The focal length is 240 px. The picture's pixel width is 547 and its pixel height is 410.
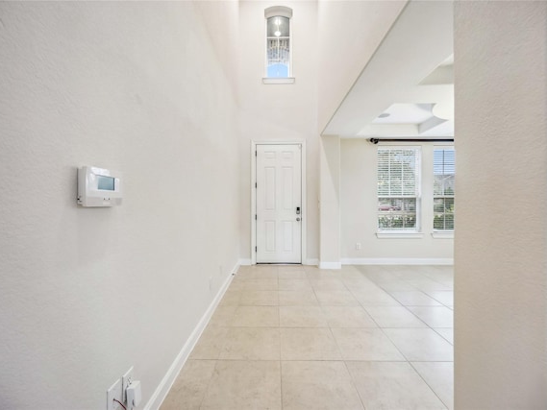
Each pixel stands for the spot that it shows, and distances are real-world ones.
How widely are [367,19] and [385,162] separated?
10.7 ft

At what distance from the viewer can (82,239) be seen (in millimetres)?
802

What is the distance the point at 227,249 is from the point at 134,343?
2.18m

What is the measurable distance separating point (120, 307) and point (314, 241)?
12.1 feet

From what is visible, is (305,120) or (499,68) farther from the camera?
(305,120)

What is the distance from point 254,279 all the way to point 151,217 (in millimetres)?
2561

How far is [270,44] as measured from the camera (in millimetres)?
4597

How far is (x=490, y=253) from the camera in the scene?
0.77m

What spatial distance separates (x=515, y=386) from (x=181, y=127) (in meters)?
2.00

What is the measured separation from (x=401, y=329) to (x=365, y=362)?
2.28 feet

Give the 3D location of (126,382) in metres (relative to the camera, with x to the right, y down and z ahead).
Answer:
(-0.65, 0.78, 1.03)

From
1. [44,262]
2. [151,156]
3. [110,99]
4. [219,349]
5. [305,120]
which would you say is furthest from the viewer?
[305,120]

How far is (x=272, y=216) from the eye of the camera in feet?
14.5

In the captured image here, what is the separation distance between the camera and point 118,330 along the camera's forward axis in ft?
3.23

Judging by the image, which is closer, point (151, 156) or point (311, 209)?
point (151, 156)

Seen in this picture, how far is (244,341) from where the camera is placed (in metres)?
1.96

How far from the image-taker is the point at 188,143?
5.94 feet

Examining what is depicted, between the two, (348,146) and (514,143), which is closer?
(514,143)

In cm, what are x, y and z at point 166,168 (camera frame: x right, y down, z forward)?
(-65, -22, 143)

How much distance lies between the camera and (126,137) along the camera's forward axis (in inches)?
41.5

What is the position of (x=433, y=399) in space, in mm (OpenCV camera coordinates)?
(957, 1170, 1419)

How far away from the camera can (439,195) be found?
4615mm

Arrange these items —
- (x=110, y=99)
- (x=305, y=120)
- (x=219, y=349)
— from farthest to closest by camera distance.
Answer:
(x=305, y=120) → (x=219, y=349) → (x=110, y=99)
